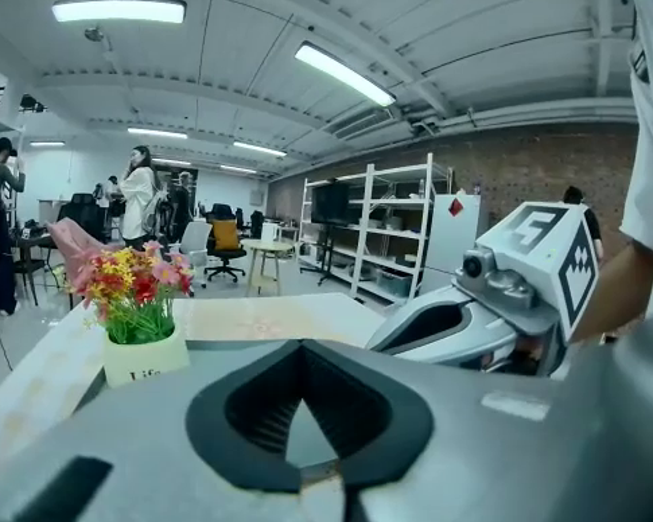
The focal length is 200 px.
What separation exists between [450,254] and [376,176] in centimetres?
135.5

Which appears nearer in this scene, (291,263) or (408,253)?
(408,253)

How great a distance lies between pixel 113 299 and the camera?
0.496ft

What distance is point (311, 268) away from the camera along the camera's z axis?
3.591 metres

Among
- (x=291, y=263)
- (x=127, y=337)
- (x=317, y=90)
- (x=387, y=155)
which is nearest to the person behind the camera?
(x=127, y=337)

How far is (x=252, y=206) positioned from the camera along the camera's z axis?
4.667 m

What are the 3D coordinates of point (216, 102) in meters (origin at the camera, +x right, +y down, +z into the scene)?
(-1.510, -2.249, 2.121)

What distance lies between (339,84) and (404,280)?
7.731 ft

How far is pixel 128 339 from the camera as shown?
171mm

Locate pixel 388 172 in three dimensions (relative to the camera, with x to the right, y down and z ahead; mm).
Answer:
(751, -1021, 2261)

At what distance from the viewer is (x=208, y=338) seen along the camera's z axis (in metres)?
0.336

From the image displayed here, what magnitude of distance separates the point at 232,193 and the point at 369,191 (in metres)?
3.457

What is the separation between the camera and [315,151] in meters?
3.877

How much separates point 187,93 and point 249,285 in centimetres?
243.4

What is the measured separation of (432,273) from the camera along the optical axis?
198.0 cm

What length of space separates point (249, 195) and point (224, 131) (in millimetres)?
1755

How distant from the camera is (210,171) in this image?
4042 mm

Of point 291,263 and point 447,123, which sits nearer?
point 447,123

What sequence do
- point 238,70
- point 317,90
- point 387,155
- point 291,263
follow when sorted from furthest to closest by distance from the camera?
point 291,263
point 387,155
point 317,90
point 238,70

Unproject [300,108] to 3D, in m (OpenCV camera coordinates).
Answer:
(-0.301, -2.145, 2.396)

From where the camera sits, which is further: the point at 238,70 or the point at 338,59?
the point at 238,70

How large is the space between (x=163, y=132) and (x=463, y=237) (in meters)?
4.309

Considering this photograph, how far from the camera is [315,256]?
3.841 m
